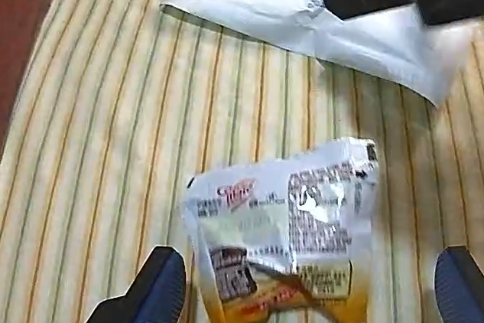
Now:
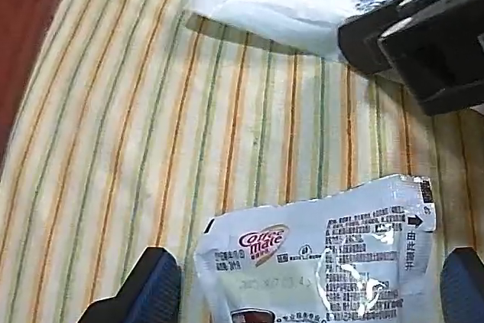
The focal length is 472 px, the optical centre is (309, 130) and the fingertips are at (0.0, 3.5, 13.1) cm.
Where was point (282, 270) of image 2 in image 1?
[253, 213]
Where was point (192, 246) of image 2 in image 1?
[176, 198]
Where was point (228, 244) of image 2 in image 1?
[207, 194]
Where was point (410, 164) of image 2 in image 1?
[359, 131]
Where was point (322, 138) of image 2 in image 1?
[286, 111]
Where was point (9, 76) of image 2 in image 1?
[12, 54]
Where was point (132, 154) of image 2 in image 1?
[124, 122]
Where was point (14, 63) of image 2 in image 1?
[17, 43]
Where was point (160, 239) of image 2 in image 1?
[149, 193]
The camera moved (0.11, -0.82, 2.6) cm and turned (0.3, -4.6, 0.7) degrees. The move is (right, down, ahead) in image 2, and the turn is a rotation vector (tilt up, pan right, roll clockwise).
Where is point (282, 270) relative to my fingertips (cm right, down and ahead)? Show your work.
Match in image 1: (253, 213)
Lens distortion: small
With the camera's turn undone = (253, 213) rotated by (-0.3, 4.6, -0.7) degrees = (292, 215)
Shift in y = 215 - 270 = -55 px
Pixels from centre = 215 - 130 = 85 px
Depth = (focal length * move down - pixels from centre * move ahead) / shift = (472 * (-0.82) - 85 * 2.6) / (-55) = (-387.04 - 221) / (-55) = -608.04 / (-55) = 11.1 cm
Right of the camera = (x - centre x) * depth / focal length = (282 - 309) * 11.1 / 472 = -0.6 cm
Down from the camera = (y - centre y) * depth / focal length = (270 - 130) * 11.1 / 472 = 3.3 cm
From the fingertips = (right, down, depth) - fingertips = (-0.6, 3.3, 11.1) - (0.0, 3.5, 13.1) = (-0.6, -0.2, -2.0) cm
Would the fingertips close on that exact spot? yes
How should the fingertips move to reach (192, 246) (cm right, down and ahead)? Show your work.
Match in image 1: (176, 198)
Lens distortion: small
With the camera's turn undone = (176, 198) rotated by (-0.3, 4.6, -0.7) degrees = (217, 201)
Shift in y = 201 - 246 = -45 px
Pixels from centre = 201 - 130 = 71 px
Depth = (focal length * move down - pixels from centre * move ahead) / shift = (472 * (-0.82) - 71 * 2.6) / (-45) = (-387.04 - 184.6) / (-45) = -571.64 / (-45) = 12.7 cm
Right of the camera ≈ -3.3 cm
Down from the camera ≈ 3.3 cm
From the fingertips = (right, down, depth) - fingertips = (-3.3, 3.3, 12.7) - (0.0, 3.5, 13.1) = (-3.3, -0.2, -0.4) cm
Would the fingertips close on that exact spot? maybe
